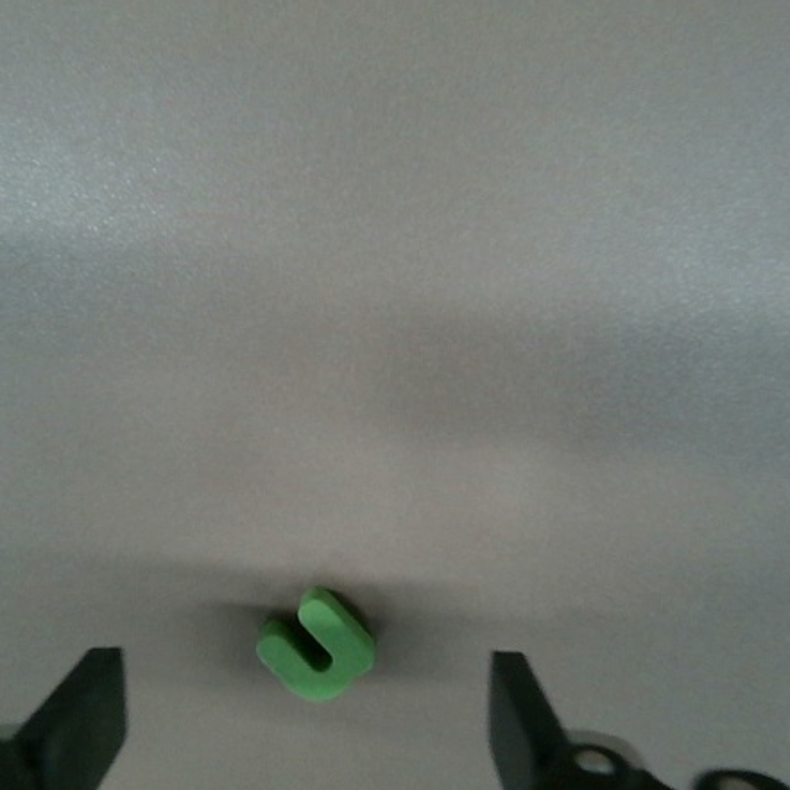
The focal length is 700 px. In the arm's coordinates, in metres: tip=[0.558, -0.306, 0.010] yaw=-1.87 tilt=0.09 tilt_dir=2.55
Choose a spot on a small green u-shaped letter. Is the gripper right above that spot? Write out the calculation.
Small green u-shaped letter: pixel (314, 672)
Where the gripper would land: (309, 674)
Offset right in the image ≈ 0.002 m
Offset up in the image ≈ 0.001 m
Image right, in the arm's axes = (cos(yaw), sin(yaw)) = (cos(-1.87), sin(-1.87)) = (-0.295, -0.956)
Image up, in the arm's axes = (-sin(yaw), cos(yaw)) = (0.956, -0.295)
Move = offset right × image right + offset up × image up = 0.002 × (-0.295, -0.956) + 0.001 × (0.956, -0.295) = (0.000, -0.002) m
New position = tip + move = (0.558, -0.306) + (0.000, -0.002) = (0.558, -0.308) m
Distance to move = √(0.000² + (-0.002)²) = 0.002 m
Lined up (within 0.02 m)? 0.002 < 0.02, so yes
